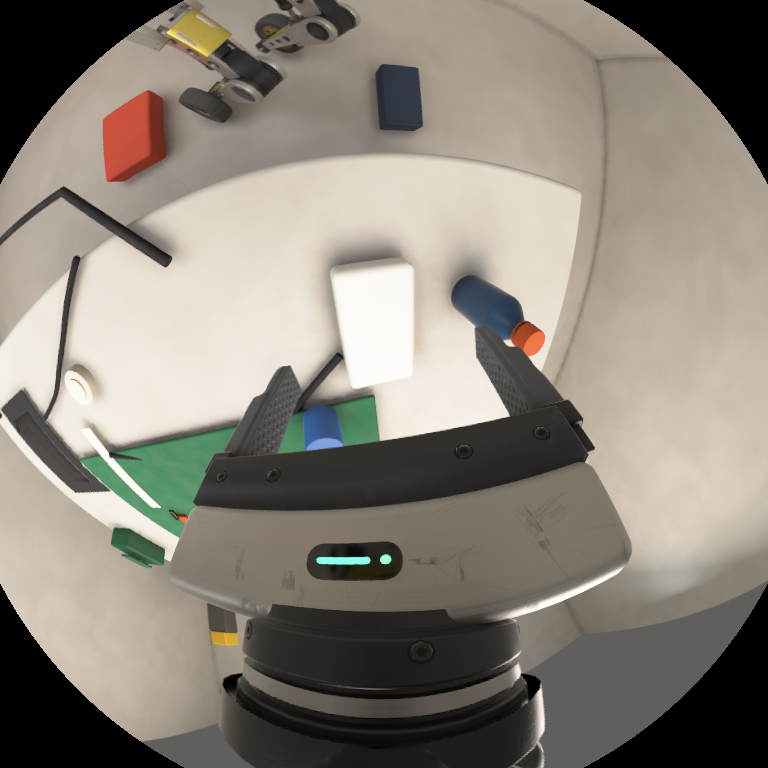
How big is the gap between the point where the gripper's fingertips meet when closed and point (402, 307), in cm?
15.6

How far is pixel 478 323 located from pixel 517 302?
5.4 centimetres

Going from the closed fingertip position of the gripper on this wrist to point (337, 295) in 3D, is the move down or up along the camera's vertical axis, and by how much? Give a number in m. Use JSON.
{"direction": "up", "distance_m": 0.079}

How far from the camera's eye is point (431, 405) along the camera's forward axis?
1.547 feet

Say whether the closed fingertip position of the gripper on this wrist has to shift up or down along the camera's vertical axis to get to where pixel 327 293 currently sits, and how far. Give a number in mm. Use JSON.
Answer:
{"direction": "up", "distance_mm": 93}

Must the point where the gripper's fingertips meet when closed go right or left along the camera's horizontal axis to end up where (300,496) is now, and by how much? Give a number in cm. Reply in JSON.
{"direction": "left", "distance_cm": 1.9}

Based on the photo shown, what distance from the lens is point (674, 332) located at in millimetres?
770

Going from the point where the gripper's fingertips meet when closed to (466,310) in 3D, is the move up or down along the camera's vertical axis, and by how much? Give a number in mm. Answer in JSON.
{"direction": "up", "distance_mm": 78}

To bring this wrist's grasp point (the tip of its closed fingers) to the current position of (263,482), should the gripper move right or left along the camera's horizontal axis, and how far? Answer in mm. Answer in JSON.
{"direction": "left", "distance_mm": 32}

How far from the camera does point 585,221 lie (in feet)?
3.370

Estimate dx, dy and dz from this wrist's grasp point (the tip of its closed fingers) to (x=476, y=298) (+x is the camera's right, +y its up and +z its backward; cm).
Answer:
(11.1, 8.8, -13.4)

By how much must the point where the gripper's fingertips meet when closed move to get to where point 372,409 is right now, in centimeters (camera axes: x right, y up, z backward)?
(-1.7, -5.5, -26.1)

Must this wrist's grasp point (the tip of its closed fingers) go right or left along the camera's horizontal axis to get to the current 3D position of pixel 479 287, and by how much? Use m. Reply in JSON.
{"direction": "right", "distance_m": 0.118}

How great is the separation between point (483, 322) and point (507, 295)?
0.044 meters

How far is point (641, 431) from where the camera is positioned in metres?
1.094

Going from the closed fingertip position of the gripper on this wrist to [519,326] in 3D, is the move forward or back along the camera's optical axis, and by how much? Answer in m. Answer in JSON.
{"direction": "forward", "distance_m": 0.094}

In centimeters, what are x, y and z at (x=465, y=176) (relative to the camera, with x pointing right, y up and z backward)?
(9.8, 25.0, -23.4)

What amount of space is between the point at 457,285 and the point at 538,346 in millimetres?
138

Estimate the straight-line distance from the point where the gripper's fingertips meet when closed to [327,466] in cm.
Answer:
9.6

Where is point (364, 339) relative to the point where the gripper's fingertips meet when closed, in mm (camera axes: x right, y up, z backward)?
(-22, 38, -149)
